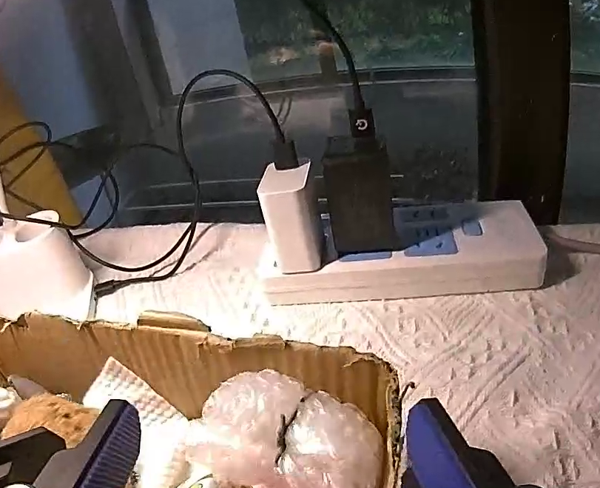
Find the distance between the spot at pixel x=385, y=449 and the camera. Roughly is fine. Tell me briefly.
From the lens, the spot at pixel x=385, y=449 is about 0.14 m away.
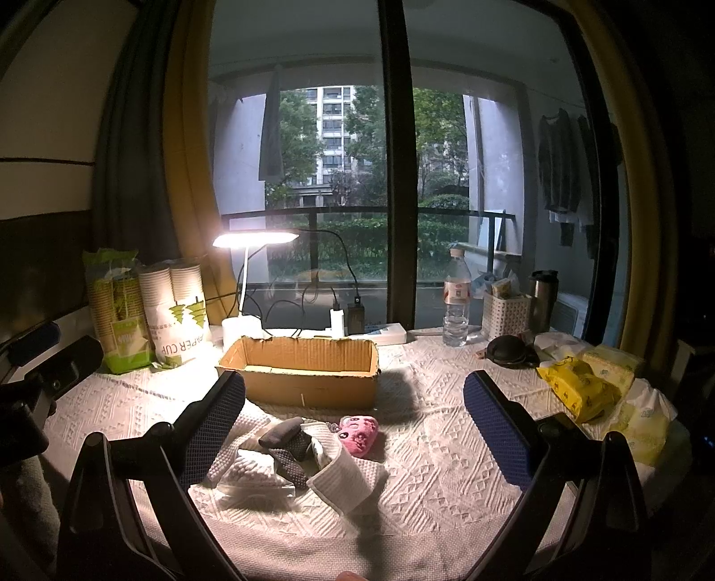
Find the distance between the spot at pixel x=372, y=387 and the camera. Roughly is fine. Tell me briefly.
From the lens, the spot at pixel x=372, y=387 is about 0.39 m away.
